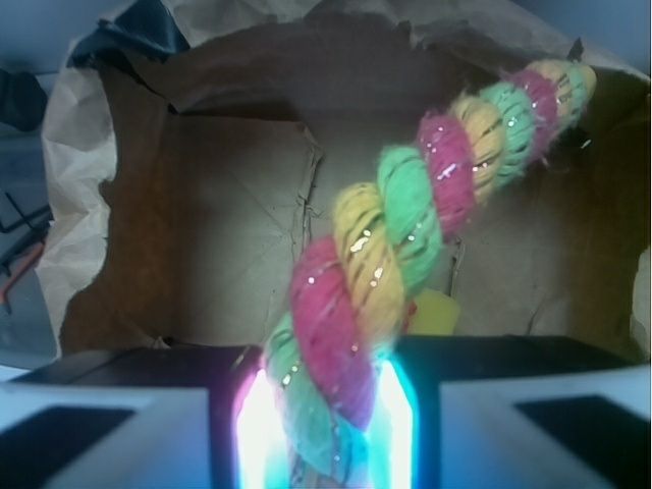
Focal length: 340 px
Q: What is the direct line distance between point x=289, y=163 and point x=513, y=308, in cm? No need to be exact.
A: 18
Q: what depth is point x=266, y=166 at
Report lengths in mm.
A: 231
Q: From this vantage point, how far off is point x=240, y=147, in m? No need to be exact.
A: 0.23
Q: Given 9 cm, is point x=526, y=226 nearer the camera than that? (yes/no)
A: no
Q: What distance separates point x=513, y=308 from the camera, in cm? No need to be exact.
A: 22
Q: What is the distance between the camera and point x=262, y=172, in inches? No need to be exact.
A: 9
